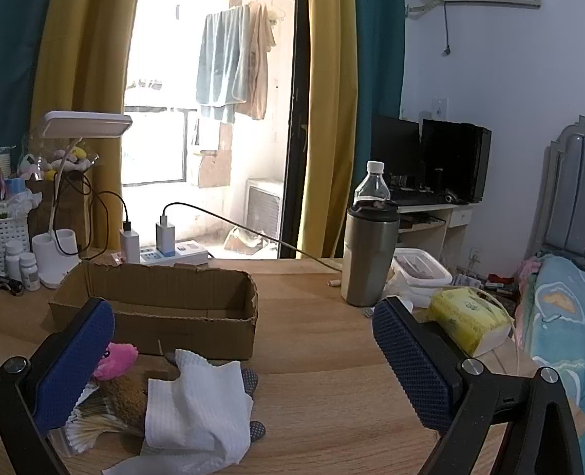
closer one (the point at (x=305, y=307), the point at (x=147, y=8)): the point at (x=305, y=307)
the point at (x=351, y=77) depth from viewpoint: 1077 mm
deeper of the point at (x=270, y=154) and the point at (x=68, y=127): the point at (x=270, y=154)
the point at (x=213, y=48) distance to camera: 1660 mm
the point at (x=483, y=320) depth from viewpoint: 385 mm
